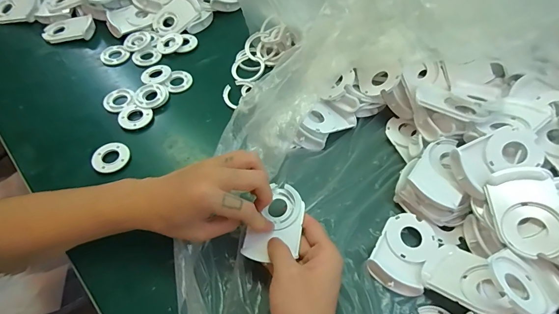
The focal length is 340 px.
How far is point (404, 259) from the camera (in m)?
0.355
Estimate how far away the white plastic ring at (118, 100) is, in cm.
48.5
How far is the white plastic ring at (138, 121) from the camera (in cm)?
46.8
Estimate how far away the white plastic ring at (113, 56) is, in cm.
54.4
